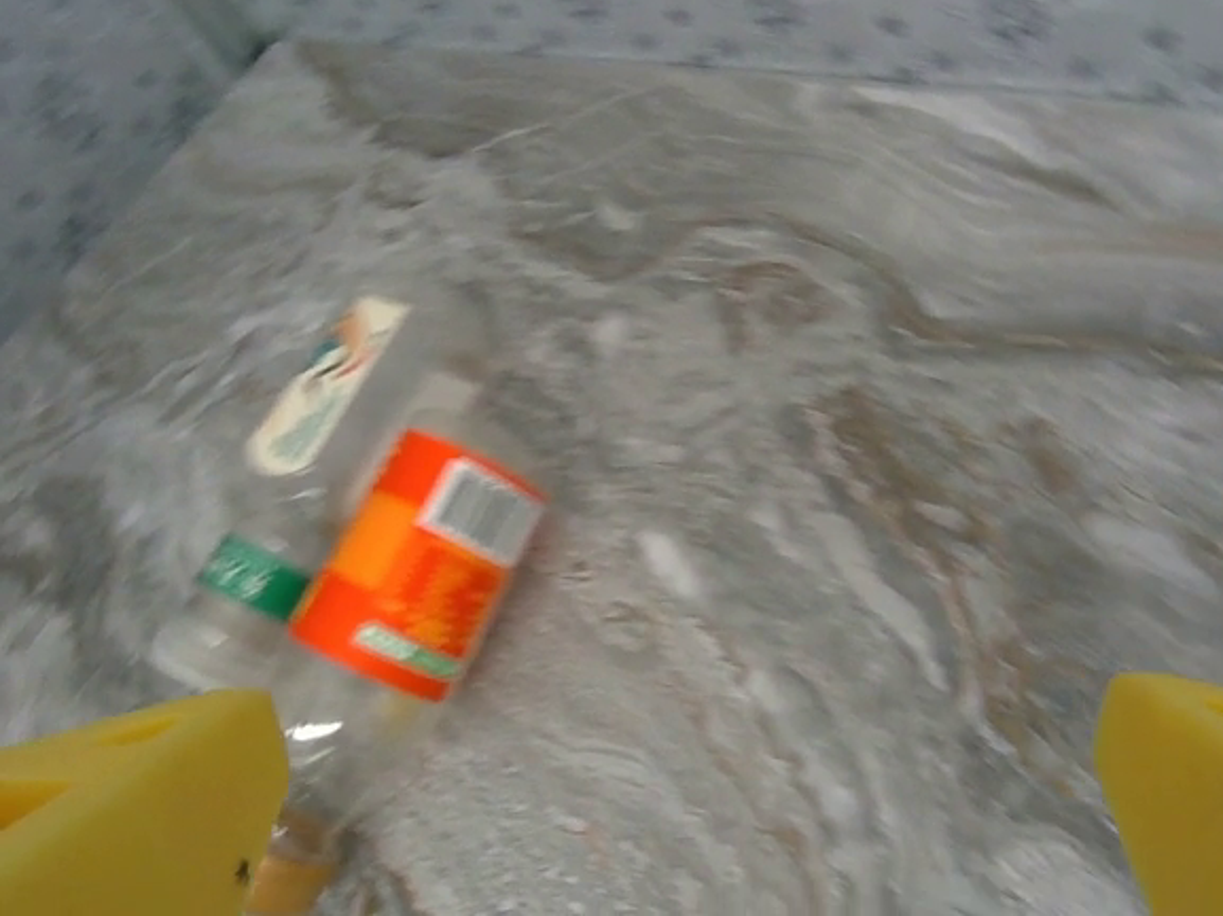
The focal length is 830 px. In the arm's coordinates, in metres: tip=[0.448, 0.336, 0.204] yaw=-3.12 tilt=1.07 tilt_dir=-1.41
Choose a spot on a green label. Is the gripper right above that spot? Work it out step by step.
Green label: pixel (242, 571)
Where the gripper would land: (846, 874)
Error right in the picture ≈ -0.192 m
Error up in the picture ≈ 0.095 m
Picture right, in the arm's axes = (cos(yaw), sin(yaw)) = (cos(-3.12), sin(-3.12)) = (-1.000, -0.022)
Picture up, in the arm's axes = (-sin(yaw), cos(yaw)) = (0.022, -1.000)
Move = error right × picture right + error up × picture up = -0.192 × (-1.000, -0.022) + 0.095 × (0.022, -1.000) = (0.194, -0.091) m
Target = tip + move = (0.448, 0.336) + (0.194, -0.091) = (0.642, 0.245) m
Length of the move = √(0.194² + (-0.091)²) = 0.214 m
Lined up (within 0.02 m)? 0.214 ≥ 0.02, so no
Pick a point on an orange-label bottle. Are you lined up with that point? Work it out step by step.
Orange-label bottle: pixel (403, 603)
Where the gripper would land: (846, 874)
Error right in the picture ≈ -0.121 m
Error up in the picture ≈ 0.074 m
Picture right, in the arm's axes = (cos(yaw), sin(yaw)) = (cos(-3.12), sin(-3.12)) = (-1.000, -0.022)
Picture up, in the arm's axes = (-sin(yaw), cos(yaw)) = (0.022, -1.000)
Move = error right × picture right + error up × picture up = -0.121 × (-1.000, -0.022) + 0.074 × (0.022, -1.000) = (0.123, -0.071) m
Target = tip + move = (0.448, 0.336) + (0.123, -0.071) = (0.571, 0.265) m
Length of the move = √(0.123² + (-0.071)²) = 0.142 m
Lined up (within 0.02 m)? 0.142 ≥ 0.02, so no
